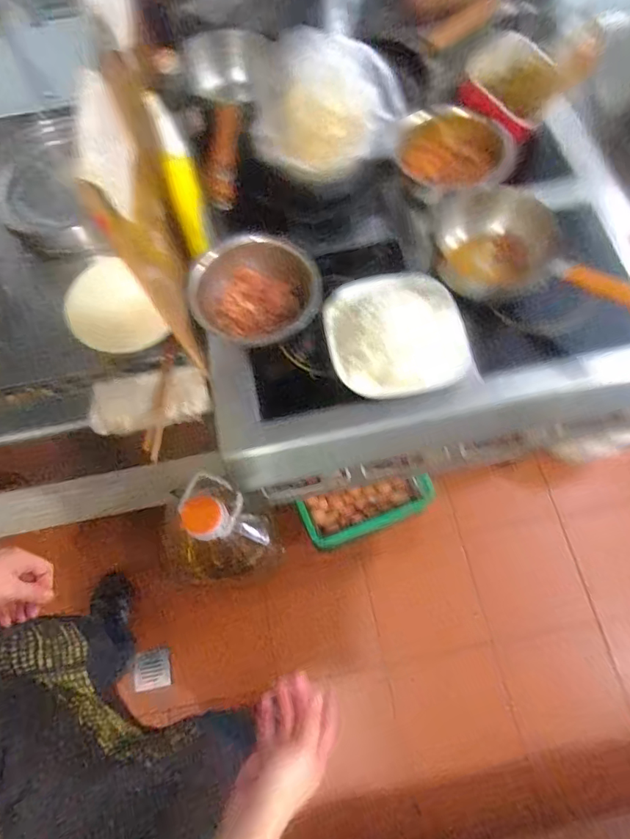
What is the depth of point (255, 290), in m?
0.764
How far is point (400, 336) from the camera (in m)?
0.746
